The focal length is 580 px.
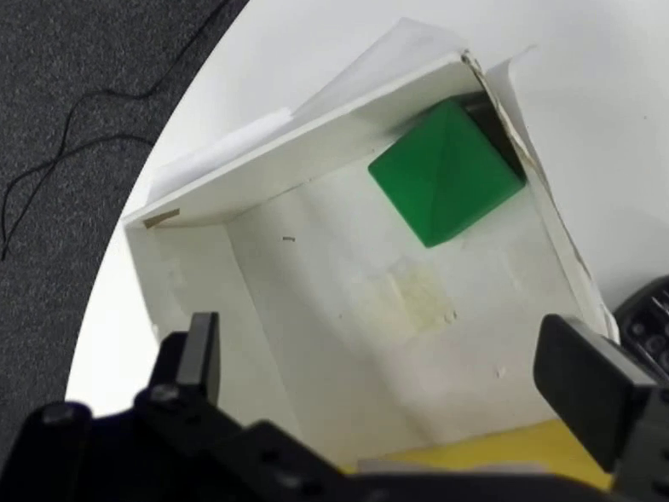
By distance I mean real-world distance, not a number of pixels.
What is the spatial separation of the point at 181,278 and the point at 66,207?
1.210 m

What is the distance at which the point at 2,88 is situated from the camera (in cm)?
140.2

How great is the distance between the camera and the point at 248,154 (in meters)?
0.251

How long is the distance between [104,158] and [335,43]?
1115mm

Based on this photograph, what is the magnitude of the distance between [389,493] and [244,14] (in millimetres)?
331

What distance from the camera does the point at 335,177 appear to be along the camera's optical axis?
0.342m

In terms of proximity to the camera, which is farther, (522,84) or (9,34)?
(9,34)

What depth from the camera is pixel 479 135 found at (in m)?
0.266

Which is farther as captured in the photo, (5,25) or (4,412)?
(4,412)

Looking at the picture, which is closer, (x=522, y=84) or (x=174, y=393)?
(x=174, y=393)

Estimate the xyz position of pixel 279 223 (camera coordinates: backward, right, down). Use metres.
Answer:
(-0.356, -0.035, -0.017)

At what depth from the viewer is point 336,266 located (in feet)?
1.138

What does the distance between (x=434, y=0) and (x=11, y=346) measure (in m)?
1.523

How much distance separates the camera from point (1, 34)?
4.561 feet

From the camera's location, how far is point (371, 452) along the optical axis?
349 millimetres

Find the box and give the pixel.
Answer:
(277,180)

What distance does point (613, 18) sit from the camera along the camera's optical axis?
294mm

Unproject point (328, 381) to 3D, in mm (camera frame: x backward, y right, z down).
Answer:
(-355, -4, 79)
